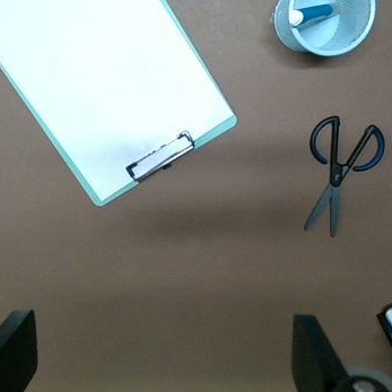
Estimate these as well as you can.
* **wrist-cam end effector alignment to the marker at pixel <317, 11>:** Right by 144 mm / up by 189 mm
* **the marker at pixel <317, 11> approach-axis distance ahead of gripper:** 327 mm
